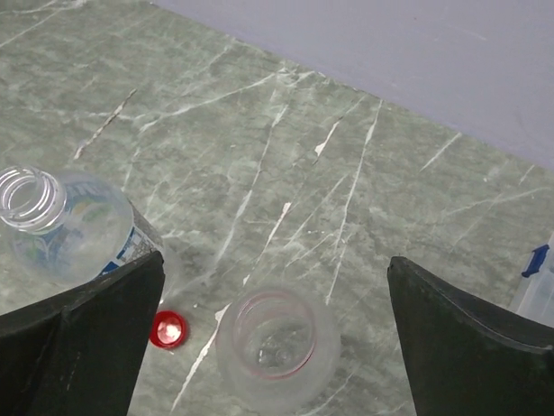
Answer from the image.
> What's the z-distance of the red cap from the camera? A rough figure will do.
roughly 34 cm
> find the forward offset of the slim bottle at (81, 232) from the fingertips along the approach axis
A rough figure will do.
roughly 5 cm
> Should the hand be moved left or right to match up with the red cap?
left
